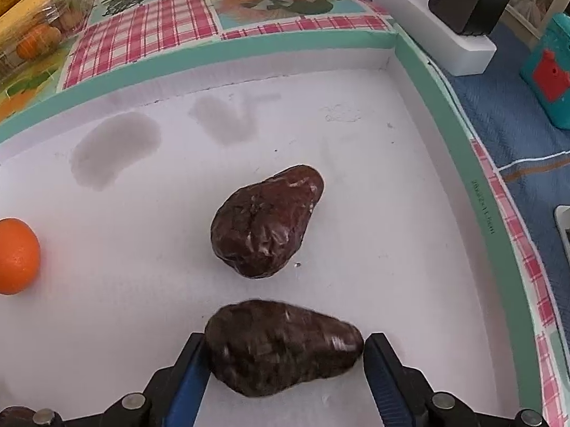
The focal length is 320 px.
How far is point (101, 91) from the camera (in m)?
0.145
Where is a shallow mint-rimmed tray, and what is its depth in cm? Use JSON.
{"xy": [406, 251], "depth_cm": 14.1}
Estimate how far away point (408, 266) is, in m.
0.139
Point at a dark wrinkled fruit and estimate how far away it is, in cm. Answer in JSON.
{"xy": [265, 347], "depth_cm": 10.4}
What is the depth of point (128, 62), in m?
0.173
